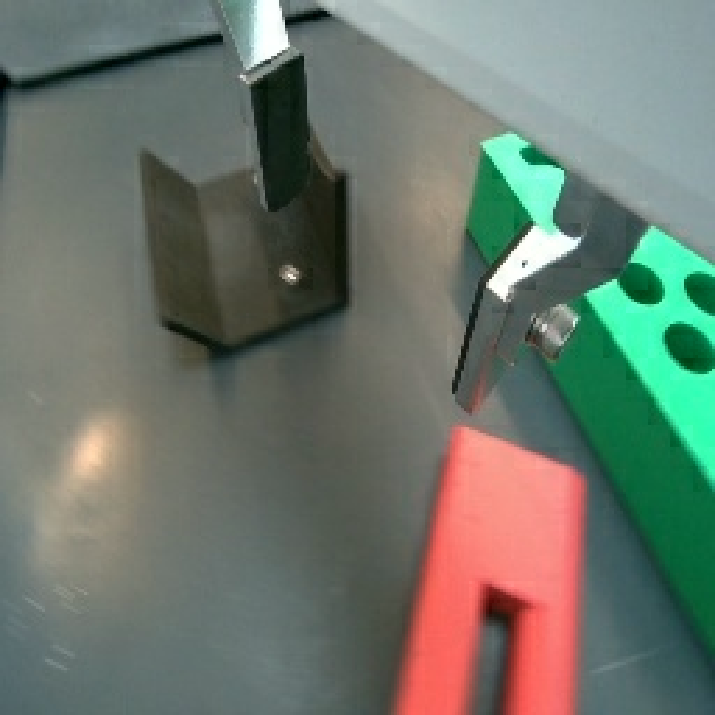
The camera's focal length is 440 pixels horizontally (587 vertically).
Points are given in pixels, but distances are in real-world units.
How far is the spot at pixel x=423, y=378 away from the spot at pixel x=261, y=532? Say it as you would aloud.

One hundred seven millimetres.

Compared with the spot at pixel x=423, y=378, is the spot at pixel x=180, y=196 farther from the camera?

Yes.

Which one's nearer, the spot at pixel x=71, y=629 or the spot at pixel x=143, y=277?

The spot at pixel x=71, y=629.

the spot at pixel x=224, y=478 further than 500 millimetres from cam

No.

Please give distance of the spot at pixel x=143, y=277 from the spot at pixel x=196, y=593. Say it as you would aloud.

One hundred sixty-three millimetres.

